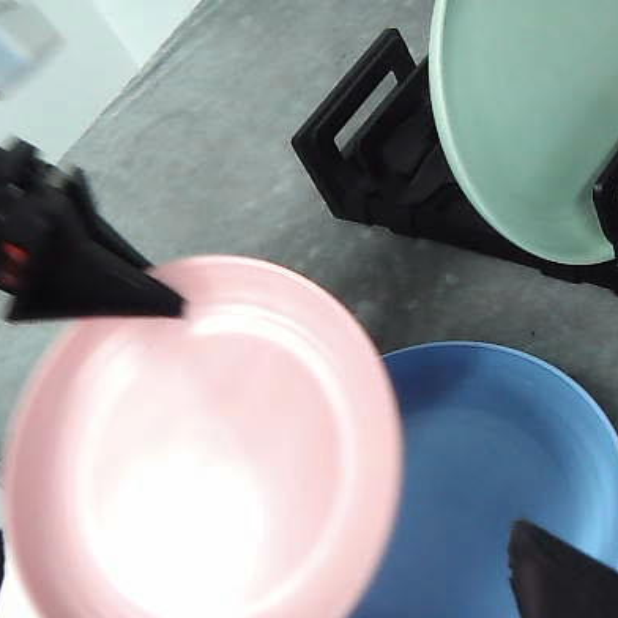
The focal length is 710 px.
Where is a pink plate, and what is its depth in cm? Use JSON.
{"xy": [197, 472], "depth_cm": 33.7}
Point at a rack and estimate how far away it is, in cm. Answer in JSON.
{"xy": [372, 142], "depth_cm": 48.7}
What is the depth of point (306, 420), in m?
0.32
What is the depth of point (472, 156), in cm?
34.6
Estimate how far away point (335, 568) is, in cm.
28.9
